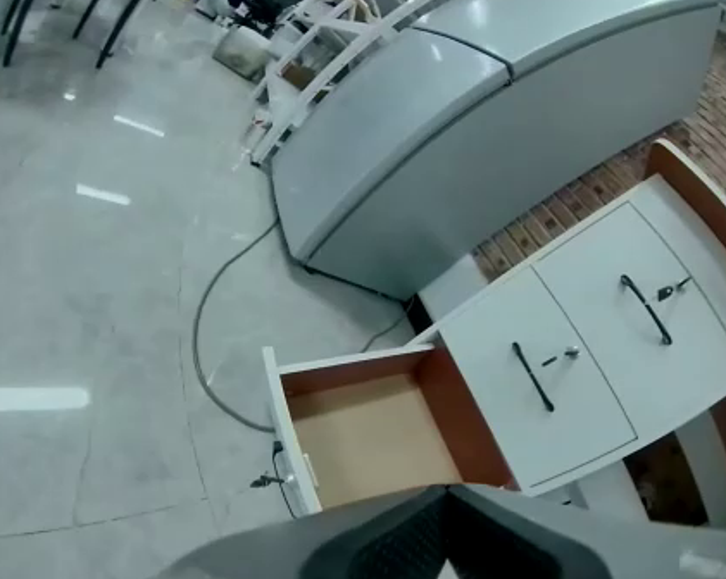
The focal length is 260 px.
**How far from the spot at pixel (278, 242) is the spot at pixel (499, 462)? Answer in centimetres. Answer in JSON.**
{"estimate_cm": 74.2}

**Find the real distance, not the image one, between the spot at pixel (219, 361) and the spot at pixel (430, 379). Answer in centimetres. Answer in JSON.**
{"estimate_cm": 37.0}

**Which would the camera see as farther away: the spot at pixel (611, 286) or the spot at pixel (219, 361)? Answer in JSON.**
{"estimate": "spot at pixel (219, 361)"}

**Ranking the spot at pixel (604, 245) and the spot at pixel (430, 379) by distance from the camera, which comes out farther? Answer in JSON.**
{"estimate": "spot at pixel (430, 379)"}

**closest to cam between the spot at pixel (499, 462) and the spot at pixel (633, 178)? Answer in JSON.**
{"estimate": "spot at pixel (499, 462)"}

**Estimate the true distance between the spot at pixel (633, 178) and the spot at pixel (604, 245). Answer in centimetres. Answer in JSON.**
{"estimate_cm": 76.5}

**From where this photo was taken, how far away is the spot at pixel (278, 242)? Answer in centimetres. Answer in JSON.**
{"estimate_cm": 75.0}

